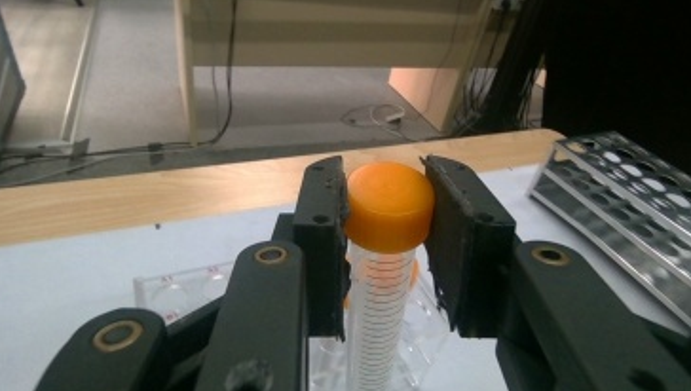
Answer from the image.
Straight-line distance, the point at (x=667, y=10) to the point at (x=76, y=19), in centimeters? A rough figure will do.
288 centimeters
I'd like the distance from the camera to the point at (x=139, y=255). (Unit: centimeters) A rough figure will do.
31 centimeters
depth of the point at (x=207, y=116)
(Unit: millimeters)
1757 millimeters
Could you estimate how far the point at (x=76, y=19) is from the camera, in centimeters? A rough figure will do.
244 centimeters
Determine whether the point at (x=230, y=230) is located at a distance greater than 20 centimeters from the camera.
yes
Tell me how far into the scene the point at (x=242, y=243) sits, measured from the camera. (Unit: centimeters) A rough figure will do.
34 centimeters
